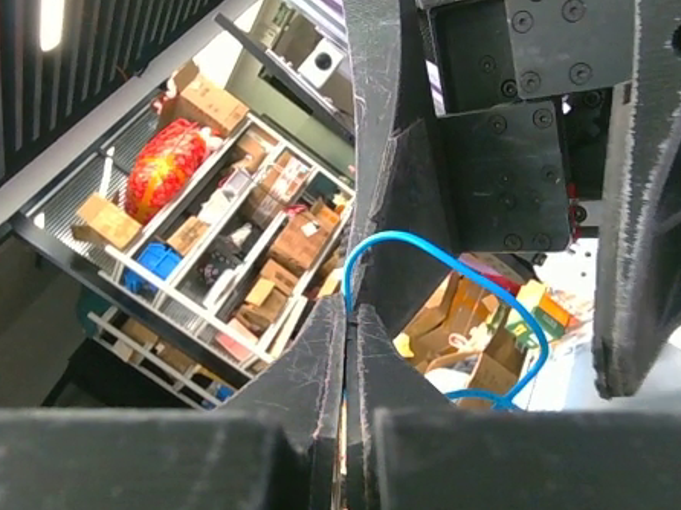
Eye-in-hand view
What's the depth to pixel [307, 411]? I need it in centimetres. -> 7.9 cm.
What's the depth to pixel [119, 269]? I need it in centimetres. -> 377.0 cm.
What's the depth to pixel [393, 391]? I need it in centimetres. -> 8.8 cm.
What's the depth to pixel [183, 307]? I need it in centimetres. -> 383.5 cm.
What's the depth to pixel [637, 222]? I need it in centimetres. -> 12.0 cm.
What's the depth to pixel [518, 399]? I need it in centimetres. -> 98.9 cm.
